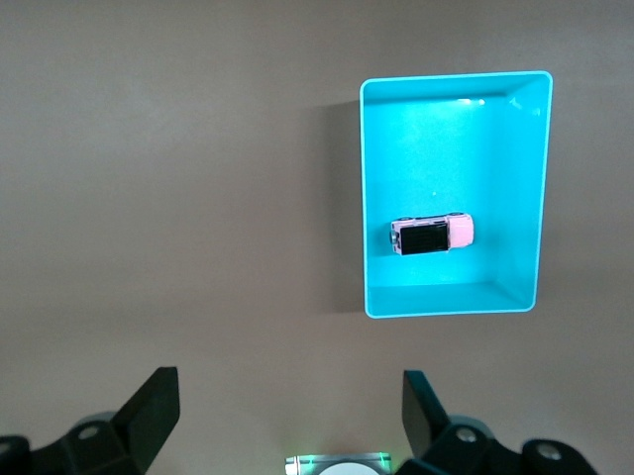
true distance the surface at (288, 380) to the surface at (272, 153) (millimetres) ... 394
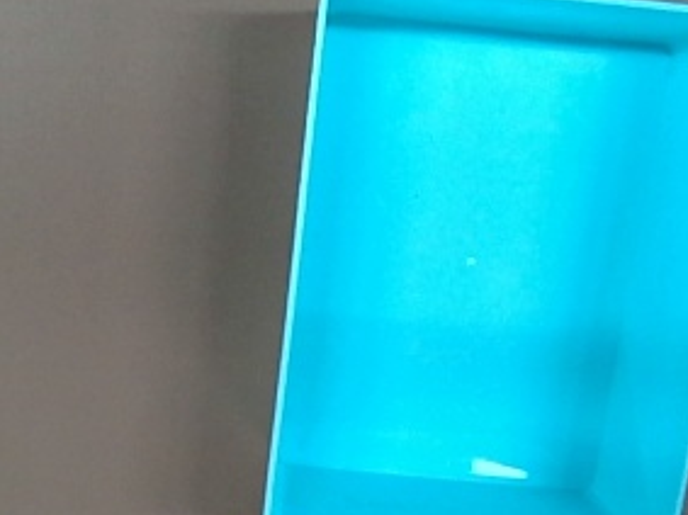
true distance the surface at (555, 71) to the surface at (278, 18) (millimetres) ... 176
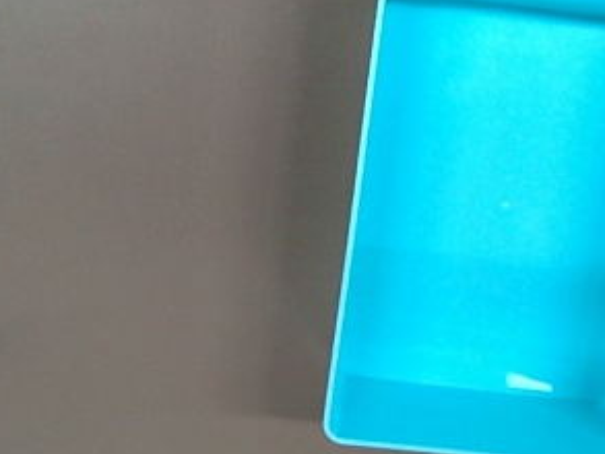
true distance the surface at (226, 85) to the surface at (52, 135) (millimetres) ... 137
